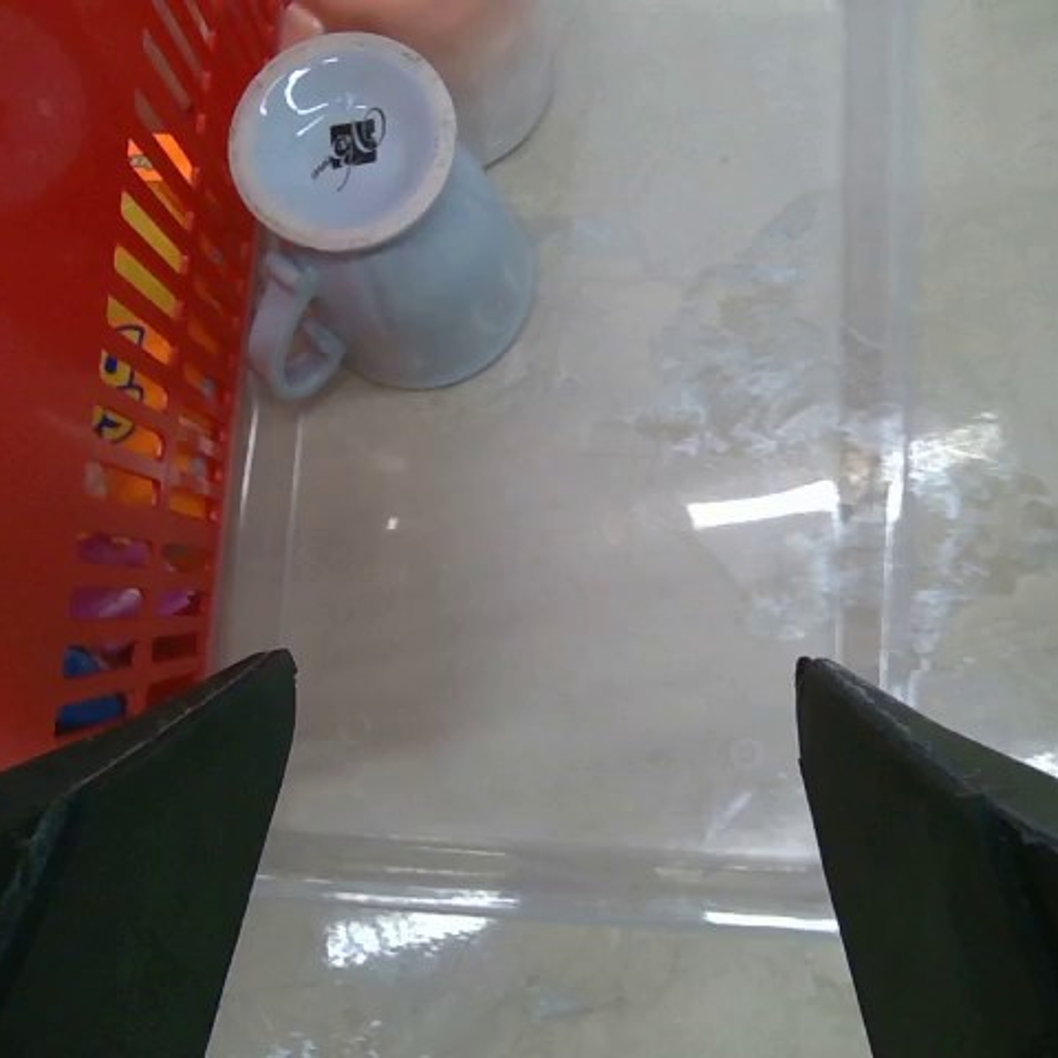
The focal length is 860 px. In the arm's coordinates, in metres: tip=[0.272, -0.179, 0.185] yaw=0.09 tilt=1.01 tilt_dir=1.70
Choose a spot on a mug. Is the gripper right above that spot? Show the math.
Mug: pixel (402, 265)
Spot straight below the gripper: (584, 679)
Error right in the picture: about -0.051 m
Error up in the picture: about 0.120 m
Picture right, in the arm's axes = (cos(yaw), sin(yaw)) = (cos(0.09), sin(0.09)) = (0.996, 0.090)
Picture up, in the arm's axes = (-sin(yaw), cos(yaw)) = (-0.090, 0.996)
Move = error right * picture right + error up * picture up = -0.051 * (0.996, 0.090) + 0.120 * (-0.090, 0.996) = (-0.062, 0.115) m
New position = tip + move = (0.272, -0.179) + (-0.062, 0.115) = (0.210, -0.064) m
Distance to move = sqrt((-0.062)^2 + 0.115^2) = 0.131 m
Lined up (within 0.02 m)? 0.131 >= 0.02, so no
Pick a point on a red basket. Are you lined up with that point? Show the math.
Red basket: pixel (62, 225)
Spot straight below the gripper: (584, 679)
Error right in the picture: about -0.117 m
Error up in the picture: about 0.104 m
Picture right, in the arm's axes = (cos(yaw), sin(yaw)) = (cos(0.09), sin(0.09)) = (0.996, 0.090)
Picture up, in the arm's axes = (-sin(yaw), cos(yaw)) = (-0.090, 0.996)
Move = error right * picture right + error up * picture up = -0.117 * (0.996, 0.090) + 0.104 * (-0.090, 0.996) = (-0.126, 0.093) m
New position = tip + move = (0.272, -0.179) + (-0.126, 0.093) = (0.146, -0.086) m
Distance to move = sqrt((-0.126)^2 + 0.093^2) = 0.157 m
Lined up (within 0.02 m)? 0.157 >= 0.02, so no
